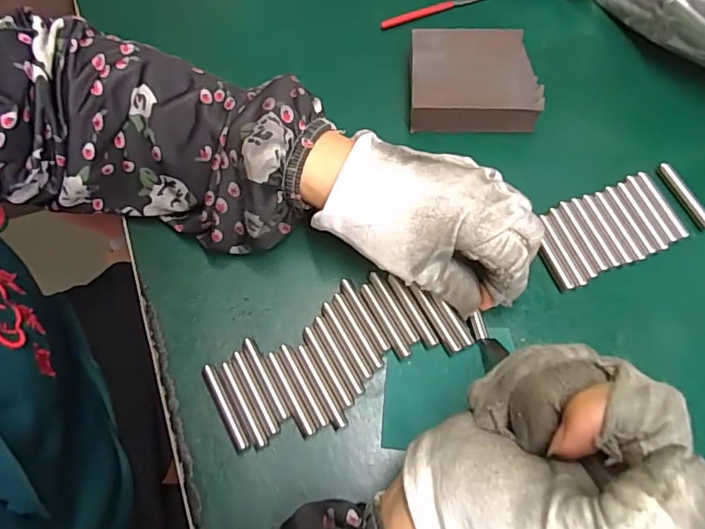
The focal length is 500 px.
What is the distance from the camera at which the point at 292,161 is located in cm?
25.2

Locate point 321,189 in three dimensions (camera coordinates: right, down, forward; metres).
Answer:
(-0.015, -0.037, 0.252)

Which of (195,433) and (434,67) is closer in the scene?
(195,433)

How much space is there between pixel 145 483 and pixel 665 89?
0.490 meters

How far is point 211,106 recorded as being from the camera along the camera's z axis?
266 mm

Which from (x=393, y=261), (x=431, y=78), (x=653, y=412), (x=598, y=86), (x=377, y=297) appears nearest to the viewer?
(x=653, y=412)

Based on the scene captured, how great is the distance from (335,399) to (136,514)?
207 mm

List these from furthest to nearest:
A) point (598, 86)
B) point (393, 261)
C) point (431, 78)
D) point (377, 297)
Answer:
1. point (598, 86)
2. point (431, 78)
3. point (377, 297)
4. point (393, 261)

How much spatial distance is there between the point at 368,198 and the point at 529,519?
5.98 inches

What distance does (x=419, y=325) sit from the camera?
10.82 inches

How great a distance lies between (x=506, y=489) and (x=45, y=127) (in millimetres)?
279

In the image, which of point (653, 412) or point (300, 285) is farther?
point (300, 285)

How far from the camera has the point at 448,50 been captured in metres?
0.336

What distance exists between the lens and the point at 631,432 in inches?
5.94

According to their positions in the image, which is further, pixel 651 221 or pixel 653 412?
pixel 651 221

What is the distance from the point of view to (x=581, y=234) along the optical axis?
0.977ft

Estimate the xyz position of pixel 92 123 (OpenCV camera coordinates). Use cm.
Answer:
(-14.0, -7.6, 27.1)

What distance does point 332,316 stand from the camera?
0.282m

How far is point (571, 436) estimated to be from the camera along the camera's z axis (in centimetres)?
15.9

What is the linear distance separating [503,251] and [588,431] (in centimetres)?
10.8

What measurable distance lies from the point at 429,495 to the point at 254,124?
0.593 ft

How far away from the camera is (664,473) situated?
4.94 inches

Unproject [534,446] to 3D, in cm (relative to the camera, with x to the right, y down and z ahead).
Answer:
(6.2, 6.2, 17.2)
